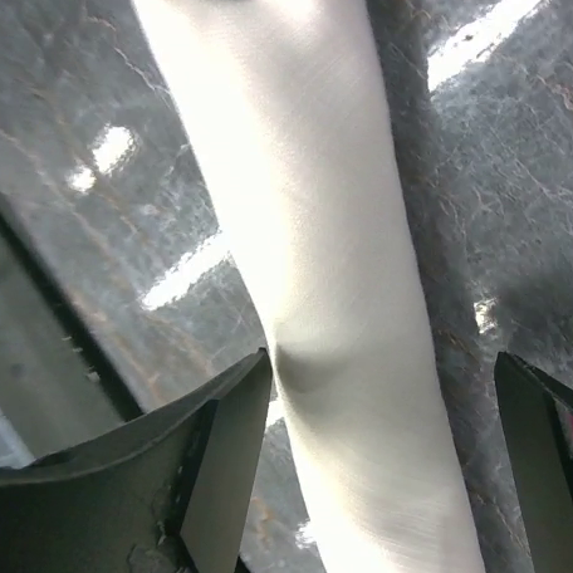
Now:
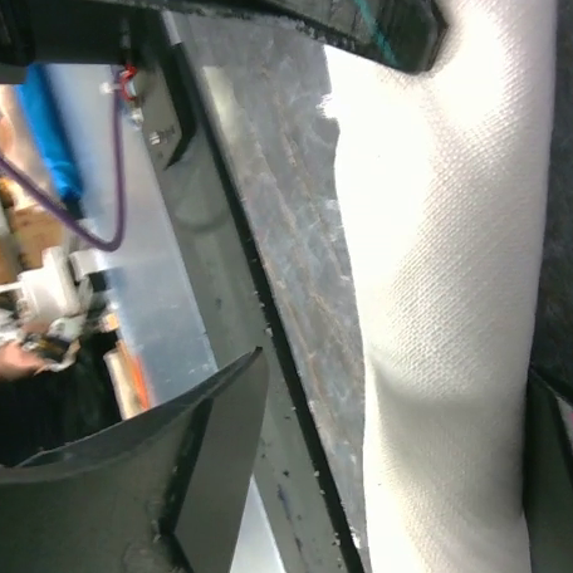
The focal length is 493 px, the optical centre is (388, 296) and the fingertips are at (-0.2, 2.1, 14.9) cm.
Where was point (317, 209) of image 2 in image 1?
[131, 220]
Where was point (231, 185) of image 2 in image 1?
[10, 227]
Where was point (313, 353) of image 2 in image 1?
[155, 376]
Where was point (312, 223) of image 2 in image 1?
[128, 235]
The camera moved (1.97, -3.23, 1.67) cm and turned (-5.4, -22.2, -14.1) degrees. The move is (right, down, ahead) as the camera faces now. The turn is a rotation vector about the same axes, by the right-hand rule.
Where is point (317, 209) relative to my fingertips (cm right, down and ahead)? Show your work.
Match in image 1: (131, 220)
Lens distortion: small
With the camera's turn undone = (131, 220) rotated by (5.4, 22.2, 14.1) degrees = (366, 149)
Disparity in y = 149 − 209 = -60 px
Pixels from centre = 149 − 296 = -147 px
Depth = (focal length × move down − pixels from centre × move ahead) / disparity = (493 × (-3.23) − (-147) × 1.67) / (-60) = (-1592.39 − (-245.49)) / (-60) = -1346.9 / (-60) = 22.4 cm
Right of the camera = (x − centre x) × depth / focal length = (317 − 388) × 22.4 / 493 = -3.2 cm
Down from the camera = (y − centre y) × depth / focal length = (209 − 296) × 22.4 / 493 = -4.0 cm
From the fingertips = (right, down, depth) − fingertips = (-3.2, -4.0, 22.4) − (-0.2, 2.1, 14.9) = (-3.0, -6.1, 7.5) cm
Is that point where the fingertips would close? no
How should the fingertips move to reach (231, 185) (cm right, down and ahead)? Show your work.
Match in image 1: (10, 227)
Lens distortion: small
With the camera's turn undone = (10, 227) rotated by (5.4, 22.2, 14.1) degrees = (274, 139)
Disparity in y = 139 − 185 = -46 px
Pixels from centre = 139 − 296 = -157 px
Depth = (focal length × move down − pixels from centre × move ahead) / disparity = (493 × (-3.23) − (-157) × 1.67) / (-46) = (-1592.39 − (-262.19)) / (-46) = -1330.2 / (-46) = 28.9 cm
Right of the camera = (x − centre x) × depth / focal length = (231 − 388) × 28.9 / 493 = -9.2 cm
Down from the camera = (y − centre y) × depth / focal length = (185 − 296) × 28.9 / 493 = -6.5 cm
From the fingertips = (right, down, depth) − fingertips = (-9.2, -6.5, 28.9) − (-0.2, 2.1, 14.9) = (-9.0, -8.6, 14.0) cm
Is that point where the fingertips would close? no
